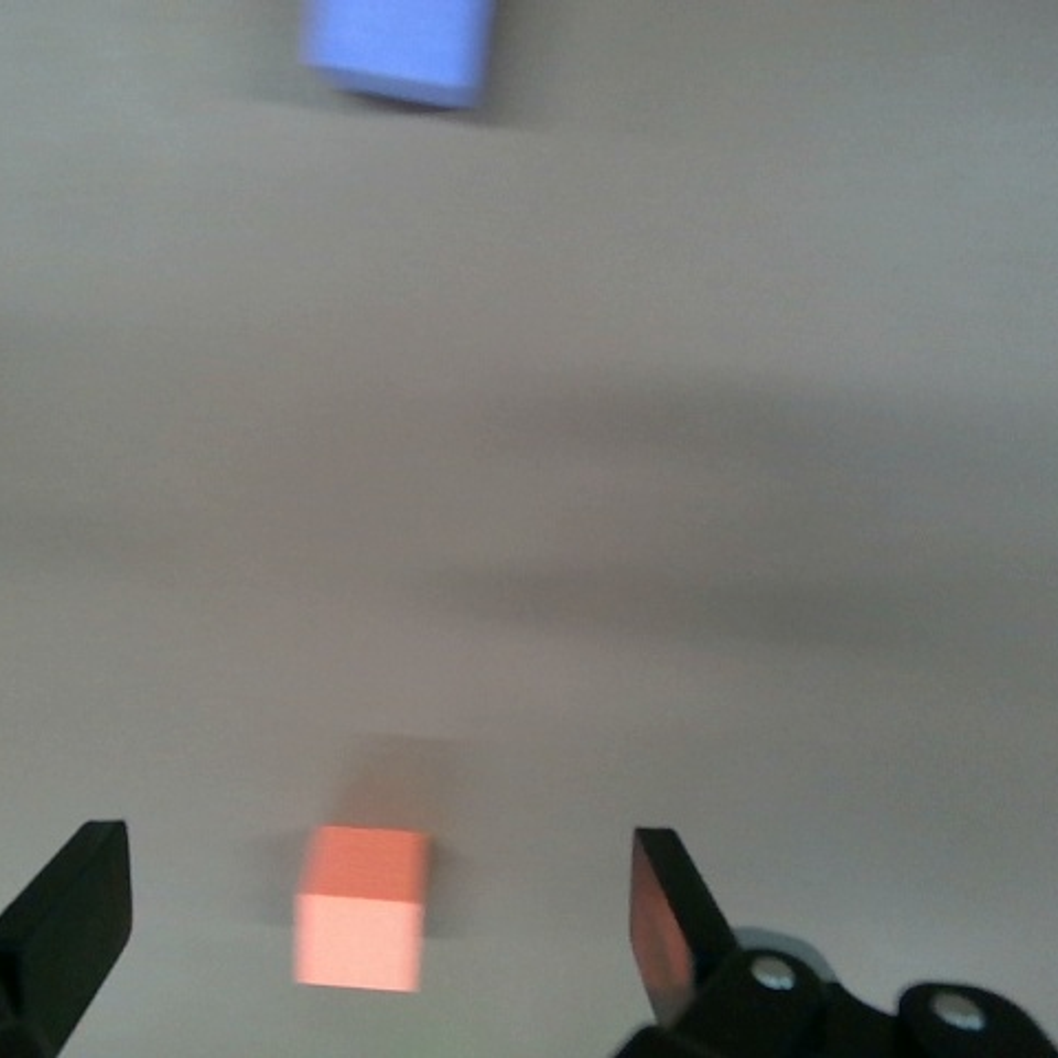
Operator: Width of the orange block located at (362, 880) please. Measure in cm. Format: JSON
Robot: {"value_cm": 6.8}
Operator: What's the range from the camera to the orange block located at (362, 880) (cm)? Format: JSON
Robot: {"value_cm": 47.0}
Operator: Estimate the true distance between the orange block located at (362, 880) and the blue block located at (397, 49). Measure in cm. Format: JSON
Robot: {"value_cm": 40.5}
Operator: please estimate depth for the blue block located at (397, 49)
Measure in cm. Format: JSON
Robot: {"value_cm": 32.1}
